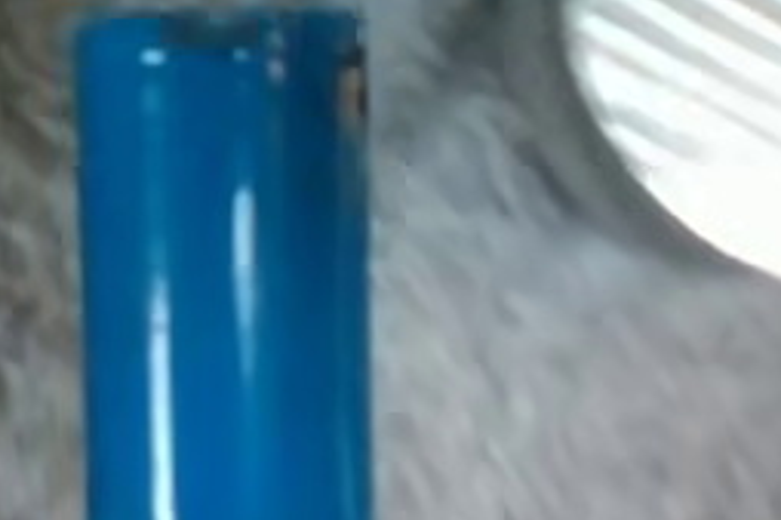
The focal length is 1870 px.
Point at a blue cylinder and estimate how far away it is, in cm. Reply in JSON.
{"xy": [222, 201], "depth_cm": 9.2}
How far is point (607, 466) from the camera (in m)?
0.165
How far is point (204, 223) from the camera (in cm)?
9.3
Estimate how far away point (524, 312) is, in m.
0.165
